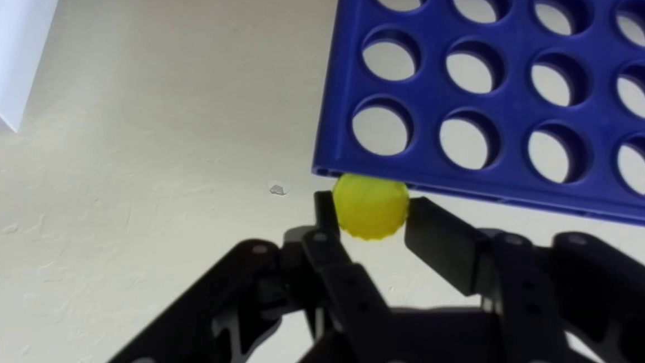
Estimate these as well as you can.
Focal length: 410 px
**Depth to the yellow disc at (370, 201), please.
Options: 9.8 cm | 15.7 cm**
15.7 cm

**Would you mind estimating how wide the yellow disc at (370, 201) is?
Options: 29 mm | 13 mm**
29 mm

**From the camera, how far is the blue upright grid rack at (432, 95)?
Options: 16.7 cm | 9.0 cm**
16.7 cm

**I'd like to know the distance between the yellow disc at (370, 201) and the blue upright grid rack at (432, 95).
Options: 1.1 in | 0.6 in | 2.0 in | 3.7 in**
2.0 in

